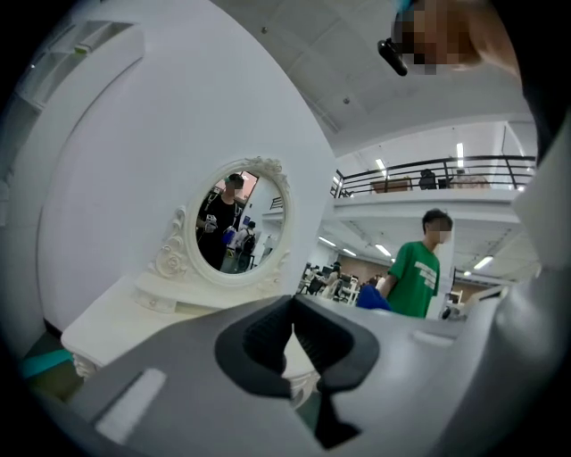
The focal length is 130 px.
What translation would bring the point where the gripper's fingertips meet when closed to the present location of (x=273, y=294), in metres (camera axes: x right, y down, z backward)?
(-0.106, 0.352, -0.669)

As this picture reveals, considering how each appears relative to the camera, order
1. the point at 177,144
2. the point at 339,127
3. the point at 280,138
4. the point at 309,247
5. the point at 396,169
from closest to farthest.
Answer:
the point at 177,144
the point at 280,138
the point at 309,247
the point at 396,169
the point at 339,127

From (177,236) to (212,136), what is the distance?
1.663 ft

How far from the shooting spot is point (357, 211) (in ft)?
9.721

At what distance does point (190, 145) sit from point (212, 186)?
0.235 meters

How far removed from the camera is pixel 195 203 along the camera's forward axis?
52.8cm

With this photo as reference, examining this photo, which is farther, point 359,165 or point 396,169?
point 359,165

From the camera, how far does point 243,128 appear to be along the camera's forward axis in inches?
24.27

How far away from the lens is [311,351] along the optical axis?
80 millimetres

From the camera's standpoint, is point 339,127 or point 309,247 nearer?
point 309,247

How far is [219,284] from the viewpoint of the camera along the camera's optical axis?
60.1cm

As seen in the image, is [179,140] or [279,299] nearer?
[279,299]

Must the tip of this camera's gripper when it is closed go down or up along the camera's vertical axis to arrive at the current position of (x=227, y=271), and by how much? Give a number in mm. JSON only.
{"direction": "down", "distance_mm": 180}

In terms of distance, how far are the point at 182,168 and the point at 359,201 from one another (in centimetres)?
325.5

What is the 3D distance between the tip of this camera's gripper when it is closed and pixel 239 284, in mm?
658

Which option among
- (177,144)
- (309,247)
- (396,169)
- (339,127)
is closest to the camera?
(177,144)

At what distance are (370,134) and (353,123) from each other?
0.768 metres

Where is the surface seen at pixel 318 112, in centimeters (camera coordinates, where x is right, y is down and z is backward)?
(96.9, -394.6, -368.0)

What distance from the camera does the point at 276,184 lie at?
76.5 cm

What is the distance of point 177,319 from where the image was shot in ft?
1.355

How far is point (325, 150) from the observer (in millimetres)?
1022

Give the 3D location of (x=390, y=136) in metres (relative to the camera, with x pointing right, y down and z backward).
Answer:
(2.931, -2.687, -2.915)

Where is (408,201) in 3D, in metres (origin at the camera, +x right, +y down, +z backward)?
(2.324, -0.532, -2.114)

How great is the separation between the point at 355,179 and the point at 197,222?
4000mm

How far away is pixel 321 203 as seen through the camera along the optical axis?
101.2 centimetres

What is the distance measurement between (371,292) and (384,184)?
3450mm

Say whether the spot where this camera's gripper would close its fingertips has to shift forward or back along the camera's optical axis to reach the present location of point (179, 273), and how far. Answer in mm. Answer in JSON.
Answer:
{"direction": "forward", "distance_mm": 385}
